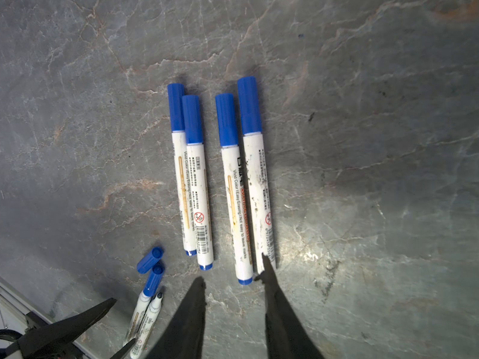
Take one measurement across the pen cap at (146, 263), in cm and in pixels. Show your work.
True size ~ 3.5 cm
Edge pixels: (138, 271), (161, 249)
Size in the image = sqrt((161 - 138)**2 + (271 - 249)**2) = 32 px
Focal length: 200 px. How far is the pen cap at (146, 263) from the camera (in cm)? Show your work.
Depth = focal length * true size / size in the image = 200 * 3.5 / 32 = 21.9 cm
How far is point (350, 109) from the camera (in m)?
0.119
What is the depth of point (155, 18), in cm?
16.5
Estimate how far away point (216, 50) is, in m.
0.148
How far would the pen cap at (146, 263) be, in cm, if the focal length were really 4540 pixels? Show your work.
Depth = focal length * true size / size in the image = 4540 * 3.5 / 32 = 496.6 cm
